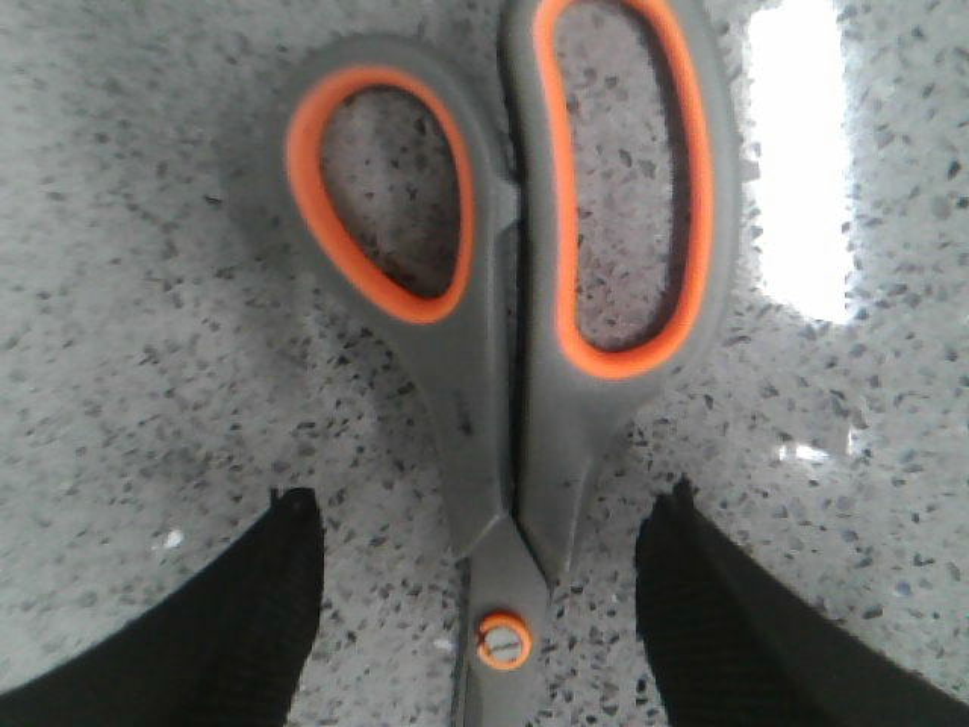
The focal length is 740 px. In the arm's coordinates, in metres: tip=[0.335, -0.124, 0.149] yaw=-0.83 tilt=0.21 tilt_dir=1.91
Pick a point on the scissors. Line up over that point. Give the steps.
Scissors: pixel (520, 447)
Going straight down, the gripper lands at: (500, 491)
Error right in the picture ≈ 0.004 m
Error up in the picture ≈ 0.009 m
Picture right, in the arm's axes = (cos(yaw), sin(yaw)) = (cos(-0.83), sin(-0.83)) = (0.675, -0.738)
Picture up, in the arm's axes = (-sin(yaw), cos(yaw)) = (0.738, 0.675)
Move = error right · picture right + error up · picture up = 0.004 · (0.675, -0.738) + 0.009 · (0.738, 0.675) = (0.009, 0.003) m
Goal = tip + move = (0.335, -0.124) + (0.009, 0.003) = (0.344, -0.121) m
Length of the move = √(0.009² + 0.003²) = 0.009 m
Already lined up (within 0.02 m)? 0.009 < 0.02, so yes
